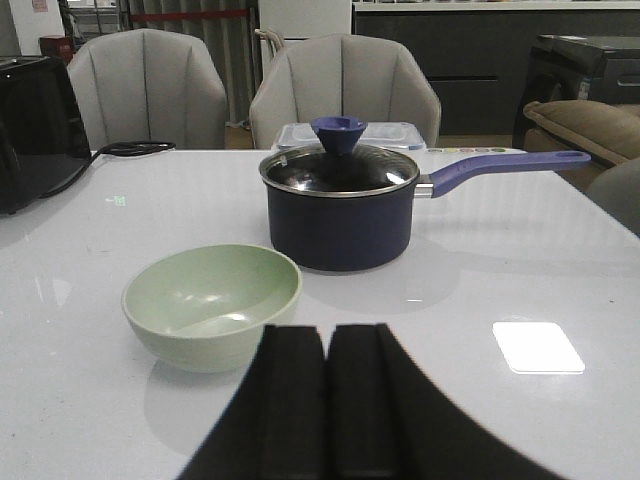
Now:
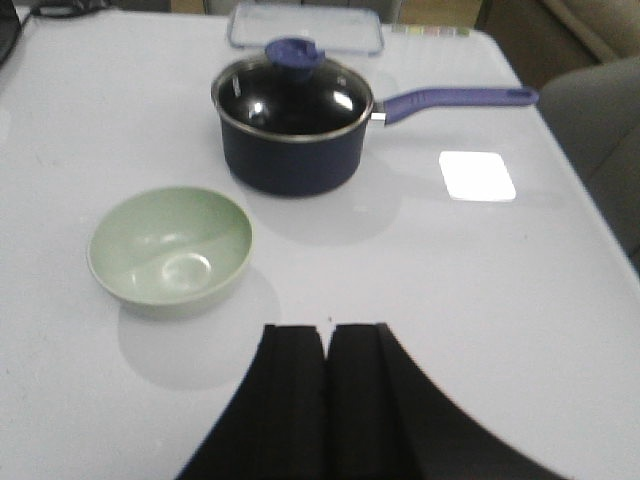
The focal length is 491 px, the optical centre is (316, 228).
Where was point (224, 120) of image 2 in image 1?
[270, 186]
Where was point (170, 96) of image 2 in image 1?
[219, 201]
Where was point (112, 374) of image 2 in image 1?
[132, 439]
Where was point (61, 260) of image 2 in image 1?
[94, 330]
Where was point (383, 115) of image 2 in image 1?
[430, 185]
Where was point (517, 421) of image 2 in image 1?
out of view
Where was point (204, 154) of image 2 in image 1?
[250, 241]
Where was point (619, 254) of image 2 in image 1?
out of view
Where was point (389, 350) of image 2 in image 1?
on the gripper
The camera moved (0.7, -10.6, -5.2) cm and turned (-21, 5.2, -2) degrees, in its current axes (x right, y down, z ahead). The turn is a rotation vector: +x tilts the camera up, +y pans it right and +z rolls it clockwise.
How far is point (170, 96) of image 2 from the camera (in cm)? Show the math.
Same point in image 1: (219, 201)
Lens distortion: small
With the camera's turn undone = (219, 201) rotated by (21, -5.2, 2) degrees = (164, 0)
Shift in y = 0 - 96 = -96 px
Pixels from centre = 0 - 228 = -228 px
Depth = (focal length * move down - pixels from centre * move ahead) / shift = (491 * (-10.6) - (-228) * (-5.2)) / (-96) = (-5204.6 - 1185.6) / (-96) = -6390.2 / (-96) = 66.6 cm
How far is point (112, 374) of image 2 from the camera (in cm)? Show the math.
Same point in image 1: (132, 439)
Lens distortion: small
With the camera's turn undone = (132, 439) rotated by (21, -5.2, 2) degrees = (92, 244)
Shift in y = 244 - 374 = -130 px
Pixels from centre = 244 - 228 = 16 px
Depth = (focal length * move down - pixels from centre * move ahead) / shift = (491 * (-10.6) - 16 * (-5.2)) / (-130) = (-5204.6 - (-83.2)) / (-130) = -5121.4 / (-130) = 39.4 cm
